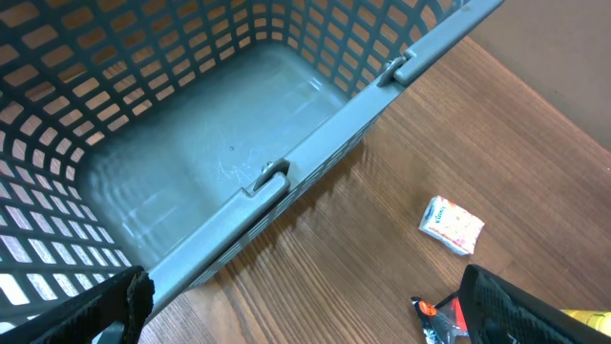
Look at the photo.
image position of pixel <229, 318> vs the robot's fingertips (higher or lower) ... lower
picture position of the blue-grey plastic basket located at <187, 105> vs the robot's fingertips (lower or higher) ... higher
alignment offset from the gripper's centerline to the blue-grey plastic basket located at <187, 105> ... 170mm left; 35mm down
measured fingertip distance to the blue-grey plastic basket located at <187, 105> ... 406mm
